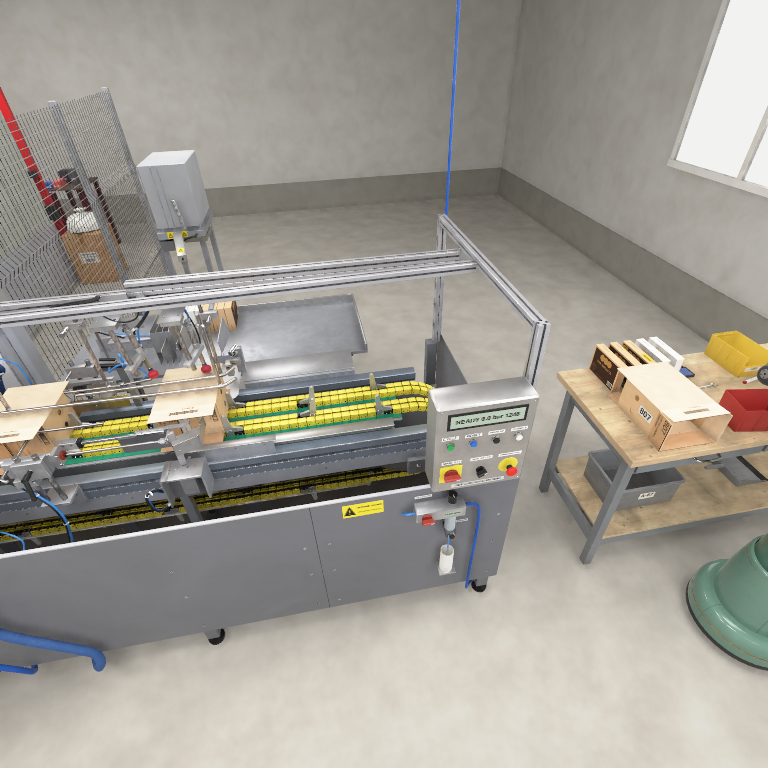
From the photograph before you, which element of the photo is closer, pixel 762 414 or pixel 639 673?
pixel 762 414

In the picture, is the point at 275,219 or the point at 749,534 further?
the point at 275,219

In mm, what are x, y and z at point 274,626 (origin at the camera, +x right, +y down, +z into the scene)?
(-548, 1214, 2232)

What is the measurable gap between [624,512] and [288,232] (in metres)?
6.026

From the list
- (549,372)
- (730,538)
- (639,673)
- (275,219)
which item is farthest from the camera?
(275,219)

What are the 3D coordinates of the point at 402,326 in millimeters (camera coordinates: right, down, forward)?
(188, -583, 4521)

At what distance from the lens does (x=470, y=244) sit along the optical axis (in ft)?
6.321

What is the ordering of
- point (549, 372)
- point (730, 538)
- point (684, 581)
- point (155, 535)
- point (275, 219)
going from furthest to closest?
point (275, 219) > point (549, 372) > point (730, 538) > point (684, 581) > point (155, 535)

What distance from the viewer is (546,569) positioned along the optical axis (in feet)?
7.980

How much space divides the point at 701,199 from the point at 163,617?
16.823 ft

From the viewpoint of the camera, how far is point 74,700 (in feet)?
6.566

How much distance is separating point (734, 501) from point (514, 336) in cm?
226.5

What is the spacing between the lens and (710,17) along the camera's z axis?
12.229ft

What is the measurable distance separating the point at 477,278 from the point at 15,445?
4.666 meters

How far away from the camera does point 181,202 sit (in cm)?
335.4

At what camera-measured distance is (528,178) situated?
703.4cm

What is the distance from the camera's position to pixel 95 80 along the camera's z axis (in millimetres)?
6217

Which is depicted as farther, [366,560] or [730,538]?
[730,538]

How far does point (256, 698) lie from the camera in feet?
6.526

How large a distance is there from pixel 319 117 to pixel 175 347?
603.4 cm

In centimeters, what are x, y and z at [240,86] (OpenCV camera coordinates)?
(-210.8, -437.1, 655.2)

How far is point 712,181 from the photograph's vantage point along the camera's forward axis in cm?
390.6

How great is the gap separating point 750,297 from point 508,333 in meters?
1.954
